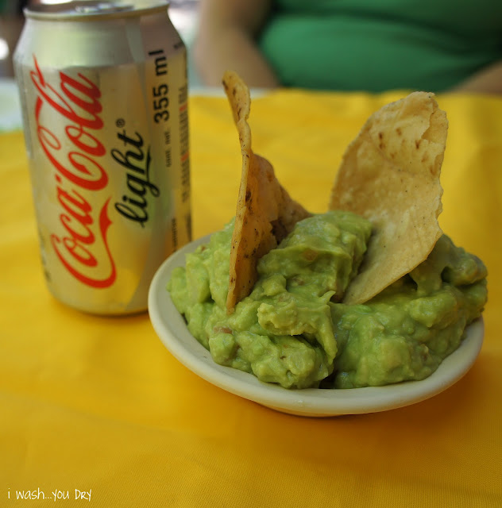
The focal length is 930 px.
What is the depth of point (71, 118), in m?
0.366
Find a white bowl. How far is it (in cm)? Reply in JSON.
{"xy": [306, 396], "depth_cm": 31.5}
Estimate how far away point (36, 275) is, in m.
0.447
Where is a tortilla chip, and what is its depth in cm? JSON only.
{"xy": [254, 202], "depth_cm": 34.3}
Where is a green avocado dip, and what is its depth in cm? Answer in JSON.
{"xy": [318, 316], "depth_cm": 32.4}
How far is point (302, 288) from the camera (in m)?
0.343
